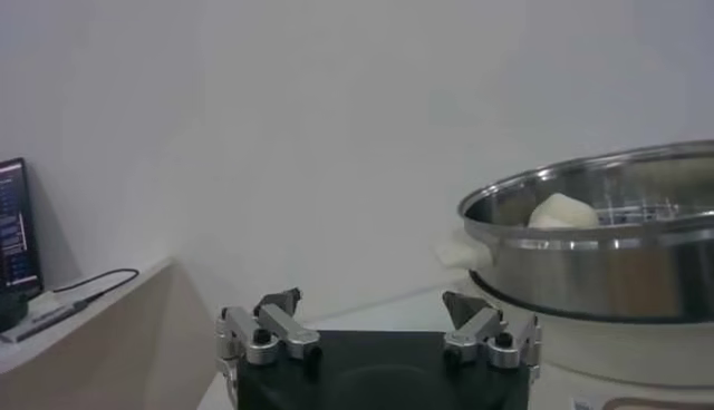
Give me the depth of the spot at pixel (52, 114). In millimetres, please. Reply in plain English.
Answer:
The depth of the spot at pixel (52, 114) is 682mm.
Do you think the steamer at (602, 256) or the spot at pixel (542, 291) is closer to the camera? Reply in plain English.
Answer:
From the camera's viewpoint, the closer of the steamer at (602, 256) and the spot at pixel (542, 291) is the steamer at (602, 256).
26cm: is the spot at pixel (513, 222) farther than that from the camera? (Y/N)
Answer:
Y
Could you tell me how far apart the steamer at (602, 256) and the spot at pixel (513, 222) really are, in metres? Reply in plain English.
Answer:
From the steamer at (602, 256) to the spot at pixel (513, 222) it is 0.212m.
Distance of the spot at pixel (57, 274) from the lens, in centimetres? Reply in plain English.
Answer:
In camera coordinates, the spot at pixel (57, 274) has a depth of 72.6cm.
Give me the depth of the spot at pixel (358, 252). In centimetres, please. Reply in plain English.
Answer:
The z-distance from the camera to the spot at pixel (358, 252) is 70.7cm.
